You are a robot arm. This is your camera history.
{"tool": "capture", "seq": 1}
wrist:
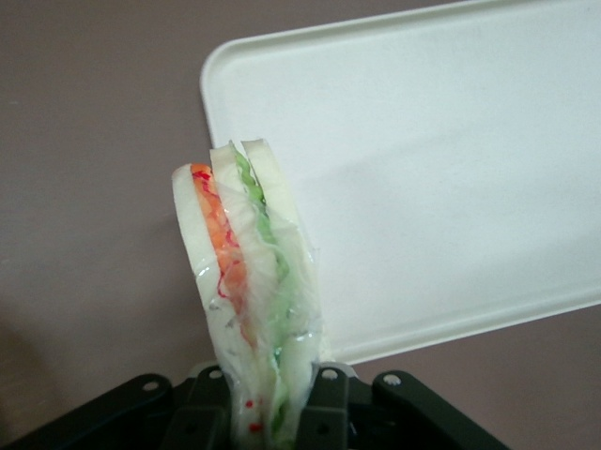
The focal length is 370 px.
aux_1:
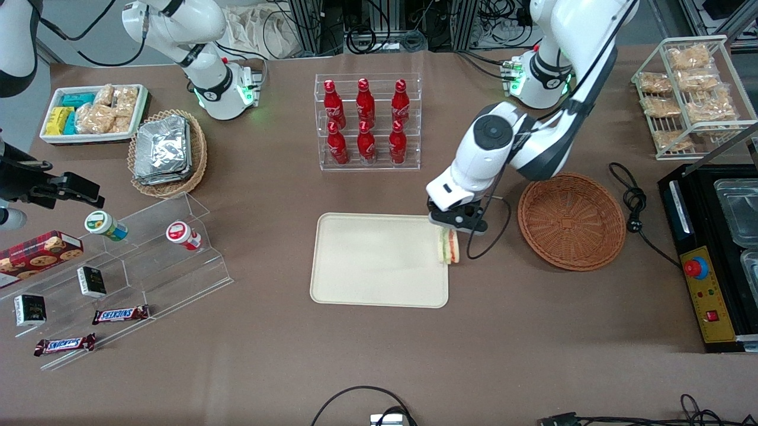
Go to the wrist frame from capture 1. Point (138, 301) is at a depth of 28.7 centimeters.
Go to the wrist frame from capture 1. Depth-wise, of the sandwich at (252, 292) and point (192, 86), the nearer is the sandwich at (252, 292).
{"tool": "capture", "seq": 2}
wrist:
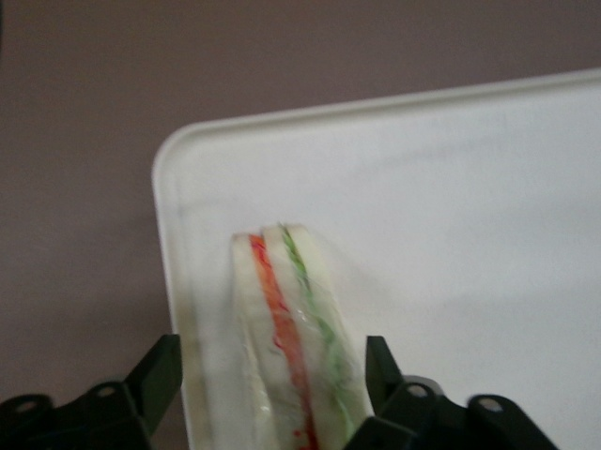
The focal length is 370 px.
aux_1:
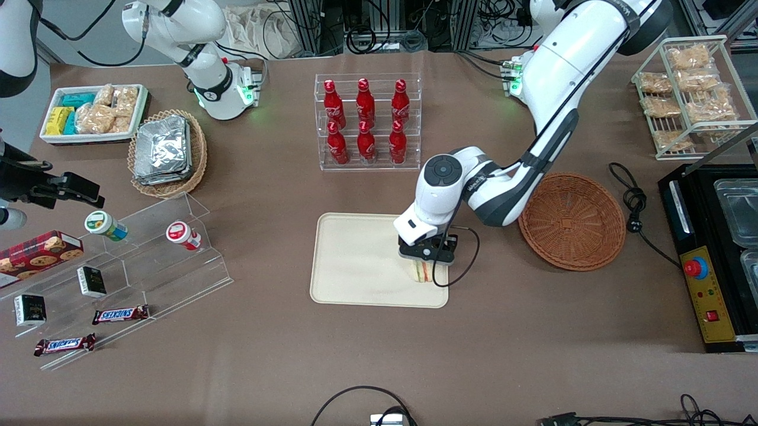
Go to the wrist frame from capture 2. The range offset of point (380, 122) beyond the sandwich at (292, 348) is 5.9 centimeters.
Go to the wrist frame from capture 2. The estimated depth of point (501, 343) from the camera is 24.5 centimeters.
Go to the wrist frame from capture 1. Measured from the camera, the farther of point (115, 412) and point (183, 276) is point (183, 276).
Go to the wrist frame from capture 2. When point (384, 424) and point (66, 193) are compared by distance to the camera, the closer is point (384, 424).
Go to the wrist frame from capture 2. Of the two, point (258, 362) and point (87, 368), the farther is point (87, 368).
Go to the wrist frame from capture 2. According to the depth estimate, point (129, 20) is 25.0 centimeters from the camera.
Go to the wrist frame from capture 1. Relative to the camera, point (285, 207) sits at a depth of 12.5 centimeters.
